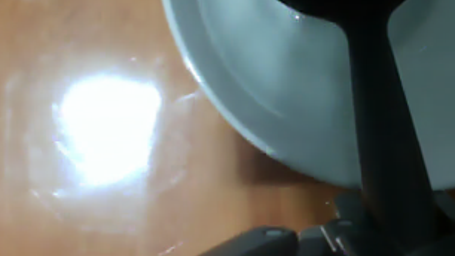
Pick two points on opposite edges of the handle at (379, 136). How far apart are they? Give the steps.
True size ~ 1.5 cm
Opposite edges: (359, 142), (414, 128)
Size in pixels = sqrt((414 - 359)**2 + (142 - 128)**2) = 57 px
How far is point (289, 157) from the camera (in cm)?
24.3
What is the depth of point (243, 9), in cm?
30.0
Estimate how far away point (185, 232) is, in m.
0.314
